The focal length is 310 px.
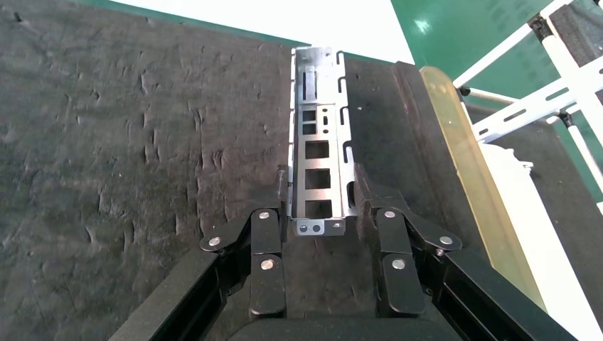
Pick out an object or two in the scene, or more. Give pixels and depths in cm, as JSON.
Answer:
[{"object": "black container", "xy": [129, 142], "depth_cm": 15.9}]

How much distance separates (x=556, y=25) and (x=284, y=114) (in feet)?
3.397

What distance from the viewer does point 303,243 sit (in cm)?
17.7

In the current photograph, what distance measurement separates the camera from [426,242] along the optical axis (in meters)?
0.107

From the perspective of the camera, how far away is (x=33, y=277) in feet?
0.399

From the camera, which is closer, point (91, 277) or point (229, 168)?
point (91, 277)

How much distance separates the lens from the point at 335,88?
0.203m

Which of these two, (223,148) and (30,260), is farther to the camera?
(223,148)

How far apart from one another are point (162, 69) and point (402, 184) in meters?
0.179

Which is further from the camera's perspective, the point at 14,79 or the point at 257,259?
the point at 14,79

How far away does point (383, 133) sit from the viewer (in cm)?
24.4

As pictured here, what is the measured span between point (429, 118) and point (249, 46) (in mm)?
160

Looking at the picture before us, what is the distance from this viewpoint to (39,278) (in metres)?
0.122

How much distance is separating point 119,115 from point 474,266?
0.573 ft

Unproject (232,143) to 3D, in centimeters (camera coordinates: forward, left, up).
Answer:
(18.4, 4.2, 1.8)

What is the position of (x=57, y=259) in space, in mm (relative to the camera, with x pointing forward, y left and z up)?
(127, 101, -35)

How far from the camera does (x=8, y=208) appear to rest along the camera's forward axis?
12.8cm

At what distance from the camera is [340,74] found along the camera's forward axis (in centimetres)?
20.8
